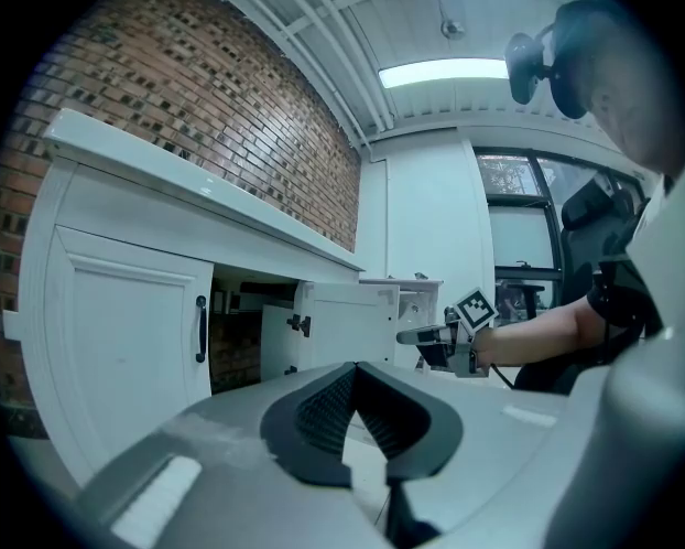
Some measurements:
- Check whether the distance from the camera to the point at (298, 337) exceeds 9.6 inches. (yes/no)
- Yes.
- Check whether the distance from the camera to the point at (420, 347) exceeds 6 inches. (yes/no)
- Yes.
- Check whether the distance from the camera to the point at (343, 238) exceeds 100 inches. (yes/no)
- No.
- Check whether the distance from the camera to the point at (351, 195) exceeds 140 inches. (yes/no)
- No.
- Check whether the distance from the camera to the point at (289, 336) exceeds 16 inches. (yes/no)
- Yes.
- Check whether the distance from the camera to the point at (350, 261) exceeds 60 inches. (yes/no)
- No.
